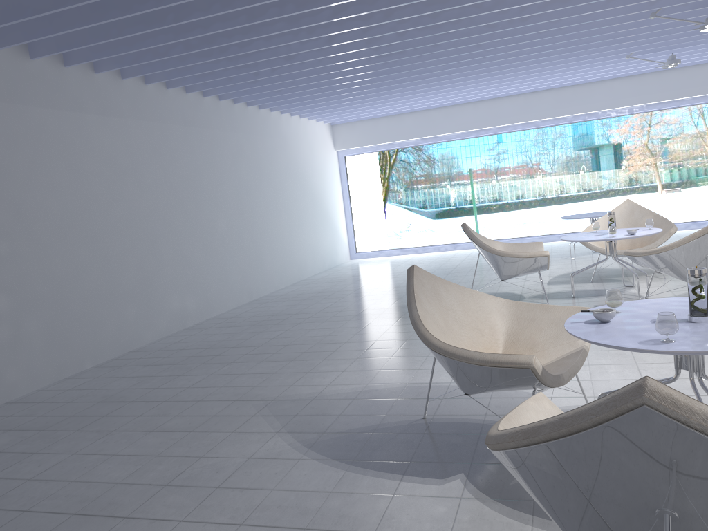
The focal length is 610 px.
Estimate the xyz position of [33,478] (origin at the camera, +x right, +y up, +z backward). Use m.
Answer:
(-1.49, -0.99, -2.84)

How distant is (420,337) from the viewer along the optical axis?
250 cm

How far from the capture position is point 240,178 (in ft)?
25.1

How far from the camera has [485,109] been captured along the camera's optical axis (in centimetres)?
1011

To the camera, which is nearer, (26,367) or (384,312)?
(26,367)

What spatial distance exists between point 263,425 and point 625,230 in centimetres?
384

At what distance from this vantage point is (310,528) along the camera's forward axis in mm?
2110

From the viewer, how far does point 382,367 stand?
13.1ft

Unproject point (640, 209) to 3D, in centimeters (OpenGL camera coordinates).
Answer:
(296, 58, -633)

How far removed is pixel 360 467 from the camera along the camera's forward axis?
2.54 metres

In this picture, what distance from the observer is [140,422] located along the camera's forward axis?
3.47m

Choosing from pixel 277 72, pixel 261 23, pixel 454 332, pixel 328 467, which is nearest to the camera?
pixel 328 467

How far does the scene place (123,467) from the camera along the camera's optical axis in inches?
112

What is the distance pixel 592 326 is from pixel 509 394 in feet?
3.43

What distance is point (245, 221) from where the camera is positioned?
768 centimetres

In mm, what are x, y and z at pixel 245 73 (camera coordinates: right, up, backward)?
(-1070, 1897, -6062)

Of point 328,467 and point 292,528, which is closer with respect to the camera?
point 292,528

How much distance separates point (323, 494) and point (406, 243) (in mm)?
10479

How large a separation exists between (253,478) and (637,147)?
1061cm

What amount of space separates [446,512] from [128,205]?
448 cm

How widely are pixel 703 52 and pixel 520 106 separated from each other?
2659 millimetres

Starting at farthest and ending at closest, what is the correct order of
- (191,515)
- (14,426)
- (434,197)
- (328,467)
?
1. (434,197)
2. (14,426)
3. (328,467)
4. (191,515)

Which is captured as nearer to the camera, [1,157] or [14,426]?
[14,426]
